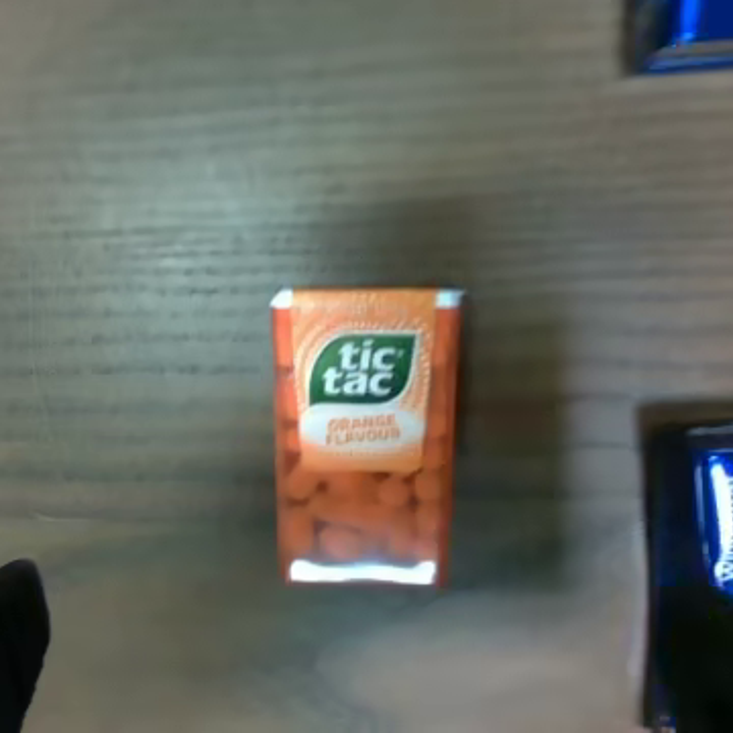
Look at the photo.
shift to point the gripper at the box at [691, 33] - 6.0 cm right, 7.6 cm up
range to the box at [691, 33] - 11.9 cm
